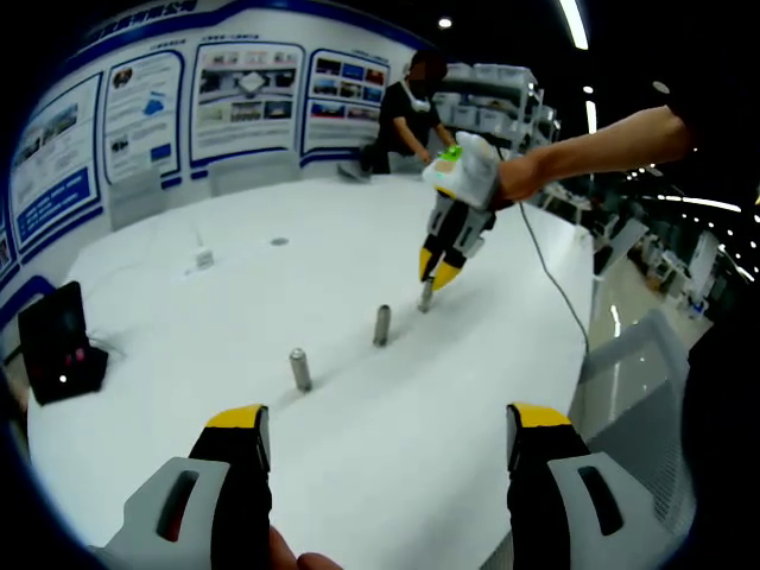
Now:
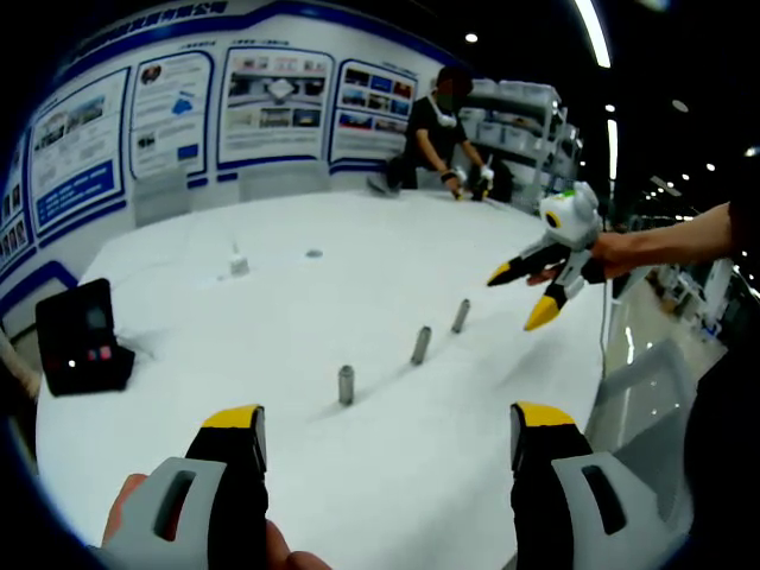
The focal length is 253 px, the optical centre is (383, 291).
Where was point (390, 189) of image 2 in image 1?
[361, 175]
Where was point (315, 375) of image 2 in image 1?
[275, 362]
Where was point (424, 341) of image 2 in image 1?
[385, 320]
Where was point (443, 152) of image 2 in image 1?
[420, 137]
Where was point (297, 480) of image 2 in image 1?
hidden
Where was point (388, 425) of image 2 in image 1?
[350, 411]
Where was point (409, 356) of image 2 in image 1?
[371, 337]
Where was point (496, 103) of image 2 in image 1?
[471, 87]
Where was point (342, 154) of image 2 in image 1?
[315, 144]
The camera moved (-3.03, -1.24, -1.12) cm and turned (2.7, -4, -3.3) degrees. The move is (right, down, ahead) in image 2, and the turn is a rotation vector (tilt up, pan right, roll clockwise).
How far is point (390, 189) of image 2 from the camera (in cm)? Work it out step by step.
Same point in image 1: (361, 175)
Lens distortion: too large to triangulate
Estimated depth ≈ 108.2 cm
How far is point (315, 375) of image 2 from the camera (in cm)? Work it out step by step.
Same point in image 1: (275, 362)
Lens distortion: too large to triangulate
Estimated depth ≈ 28.1 cm
